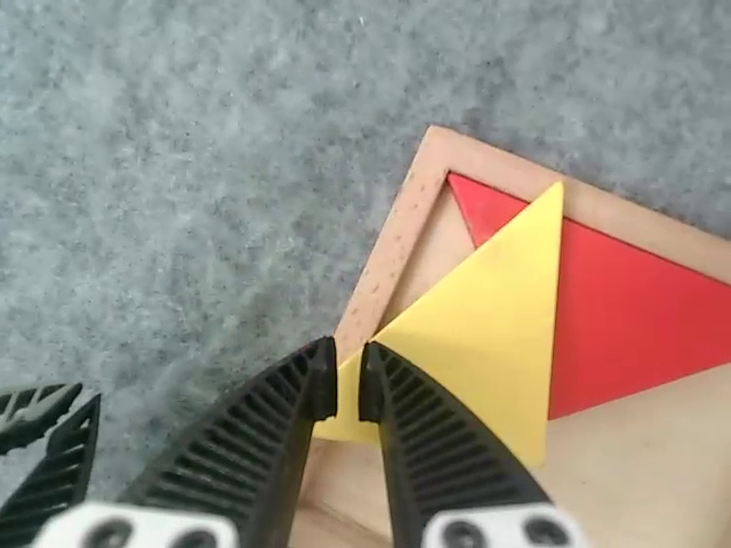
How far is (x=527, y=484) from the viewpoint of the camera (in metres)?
0.08

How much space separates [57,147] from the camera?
0.577ft

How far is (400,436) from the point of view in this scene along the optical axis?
0.314 ft

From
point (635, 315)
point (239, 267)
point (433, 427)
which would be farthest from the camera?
point (239, 267)

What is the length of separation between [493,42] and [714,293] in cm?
9.2

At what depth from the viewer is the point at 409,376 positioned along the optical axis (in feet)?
0.38

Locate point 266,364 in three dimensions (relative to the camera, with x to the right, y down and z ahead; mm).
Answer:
(-34, 28, 158)

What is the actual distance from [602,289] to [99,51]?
0.18m

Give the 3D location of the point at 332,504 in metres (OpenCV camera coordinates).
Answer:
(-0.013, 0.066, 0.149)

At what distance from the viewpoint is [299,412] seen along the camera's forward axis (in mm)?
102

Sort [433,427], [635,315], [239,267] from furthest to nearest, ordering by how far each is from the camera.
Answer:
1. [239,267]
2. [635,315]
3. [433,427]

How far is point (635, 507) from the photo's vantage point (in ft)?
0.45

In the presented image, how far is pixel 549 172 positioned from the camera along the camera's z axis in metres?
0.14

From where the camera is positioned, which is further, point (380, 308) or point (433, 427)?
point (380, 308)

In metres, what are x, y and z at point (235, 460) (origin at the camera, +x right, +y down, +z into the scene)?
(-0.023, 0.031, 0.086)

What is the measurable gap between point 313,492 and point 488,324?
71mm

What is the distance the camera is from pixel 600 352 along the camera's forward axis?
134mm

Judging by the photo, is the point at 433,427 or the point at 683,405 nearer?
the point at 433,427

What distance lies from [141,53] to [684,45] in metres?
0.17

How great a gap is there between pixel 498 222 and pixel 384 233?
0.106ft

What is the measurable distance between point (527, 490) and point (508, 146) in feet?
0.33

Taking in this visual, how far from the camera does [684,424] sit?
5.36 inches

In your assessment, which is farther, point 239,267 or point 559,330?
point 239,267
